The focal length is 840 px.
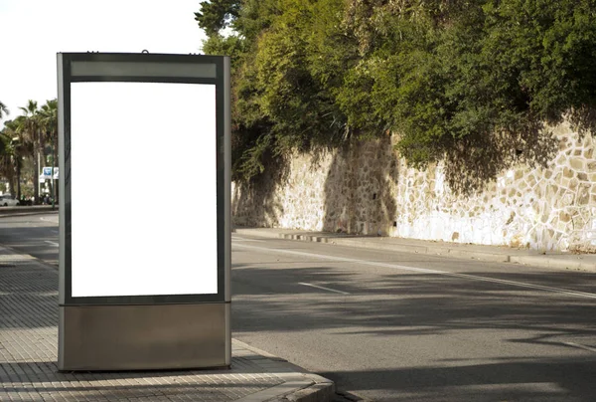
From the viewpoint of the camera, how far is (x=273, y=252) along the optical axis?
2306 cm

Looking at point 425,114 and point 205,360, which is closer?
point 205,360

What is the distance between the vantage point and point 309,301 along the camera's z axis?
40.8ft

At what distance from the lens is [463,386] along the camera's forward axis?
7035 mm

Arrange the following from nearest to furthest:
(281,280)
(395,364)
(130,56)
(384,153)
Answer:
(130,56)
(395,364)
(281,280)
(384,153)

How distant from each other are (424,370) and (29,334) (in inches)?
170

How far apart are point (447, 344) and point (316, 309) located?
3.06 metres

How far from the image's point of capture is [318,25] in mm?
29547

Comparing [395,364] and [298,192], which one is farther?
[298,192]

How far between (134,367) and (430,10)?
18880mm

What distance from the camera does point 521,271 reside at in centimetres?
1719

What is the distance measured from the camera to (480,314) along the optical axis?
10938 mm

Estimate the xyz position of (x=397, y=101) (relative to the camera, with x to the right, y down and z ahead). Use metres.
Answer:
(2.81, -2.79, 23.69)

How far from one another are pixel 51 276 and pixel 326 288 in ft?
18.0

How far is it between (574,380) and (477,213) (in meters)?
16.8

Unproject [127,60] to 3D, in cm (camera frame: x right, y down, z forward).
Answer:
(-138, -113, 678)

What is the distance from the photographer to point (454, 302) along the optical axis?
39.7 ft

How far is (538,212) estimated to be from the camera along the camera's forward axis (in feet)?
69.4

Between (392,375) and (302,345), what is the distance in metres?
1.66

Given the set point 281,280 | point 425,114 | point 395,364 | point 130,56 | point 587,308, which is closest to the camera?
point 130,56

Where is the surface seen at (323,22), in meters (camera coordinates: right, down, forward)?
(0.88, -6.21, 29.25)

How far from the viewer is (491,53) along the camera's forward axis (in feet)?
66.5

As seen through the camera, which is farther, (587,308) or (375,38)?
(375,38)
